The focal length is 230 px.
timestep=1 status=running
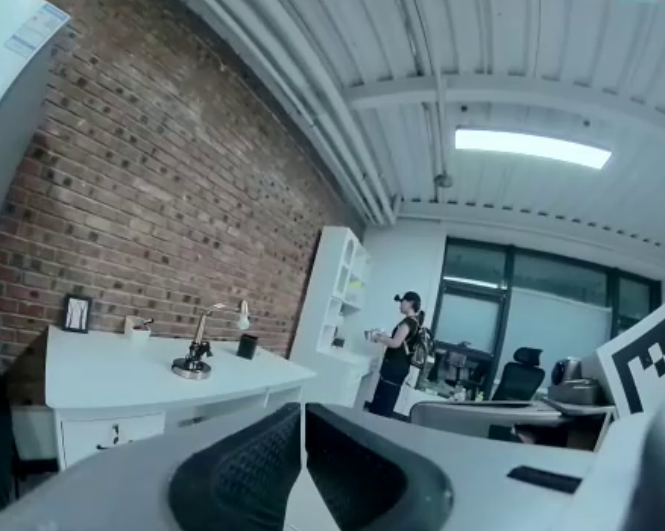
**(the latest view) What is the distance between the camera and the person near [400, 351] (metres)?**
about 2.2 m

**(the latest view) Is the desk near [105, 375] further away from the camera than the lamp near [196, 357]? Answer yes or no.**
no

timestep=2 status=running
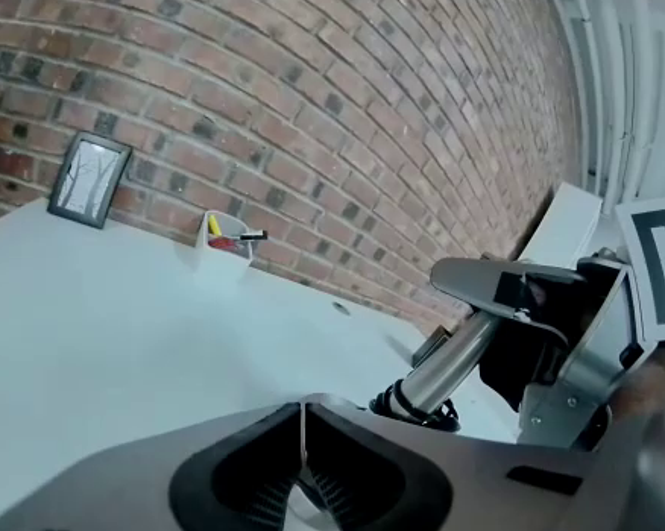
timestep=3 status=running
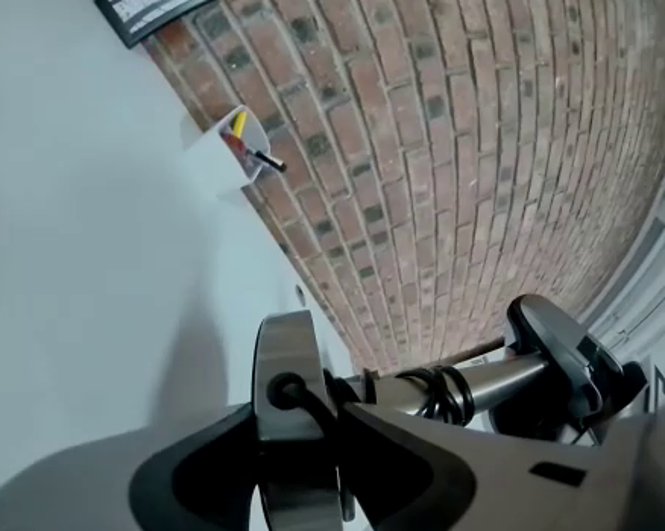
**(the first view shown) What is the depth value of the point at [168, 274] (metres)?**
about 1.0 m

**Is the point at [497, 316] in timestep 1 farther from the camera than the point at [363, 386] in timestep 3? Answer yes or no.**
yes

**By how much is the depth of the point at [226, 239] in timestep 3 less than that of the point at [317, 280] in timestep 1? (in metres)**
1.8 m

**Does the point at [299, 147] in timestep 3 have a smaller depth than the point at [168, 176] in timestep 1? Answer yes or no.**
yes

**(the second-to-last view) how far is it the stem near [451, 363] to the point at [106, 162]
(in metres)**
about 0.5 m

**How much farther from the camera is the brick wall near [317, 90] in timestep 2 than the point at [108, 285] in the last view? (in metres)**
0.3 m

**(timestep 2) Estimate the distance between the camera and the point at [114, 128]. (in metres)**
about 0.3 m

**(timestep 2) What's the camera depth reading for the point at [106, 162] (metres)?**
about 0.3 m

